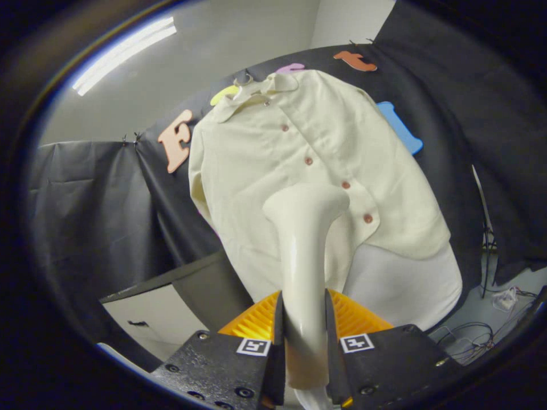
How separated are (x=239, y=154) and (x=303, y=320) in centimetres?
34.7

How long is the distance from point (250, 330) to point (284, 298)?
4.3 centimetres

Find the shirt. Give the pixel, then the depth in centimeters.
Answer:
(313, 164), 31.3 centimeters

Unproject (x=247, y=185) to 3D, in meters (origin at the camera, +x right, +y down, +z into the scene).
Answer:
(-0.049, -0.042, 0.344)

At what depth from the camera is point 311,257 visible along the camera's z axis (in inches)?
5.13

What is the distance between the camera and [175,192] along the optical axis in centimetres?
82.2

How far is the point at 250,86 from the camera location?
16.41 inches

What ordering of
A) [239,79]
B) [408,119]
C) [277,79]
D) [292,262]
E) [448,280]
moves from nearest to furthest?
1. [292,262]
2. [448,280]
3. [277,79]
4. [408,119]
5. [239,79]

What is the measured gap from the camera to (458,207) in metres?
0.48

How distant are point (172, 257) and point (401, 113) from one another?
4.140 ft

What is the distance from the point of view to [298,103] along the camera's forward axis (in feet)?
1.16

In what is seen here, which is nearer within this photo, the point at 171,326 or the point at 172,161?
the point at 171,326

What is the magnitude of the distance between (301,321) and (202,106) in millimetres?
1083

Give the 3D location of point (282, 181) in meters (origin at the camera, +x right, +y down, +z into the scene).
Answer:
(0.015, -0.047, 0.327)

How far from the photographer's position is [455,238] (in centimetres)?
49.2

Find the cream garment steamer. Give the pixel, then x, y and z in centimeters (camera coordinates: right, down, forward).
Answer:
(304,238), at (2.3, 2.9, 13.8)

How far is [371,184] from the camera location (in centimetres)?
28.7

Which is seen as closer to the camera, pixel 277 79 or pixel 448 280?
pixel 448 280

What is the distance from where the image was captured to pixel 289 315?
0.11 metres
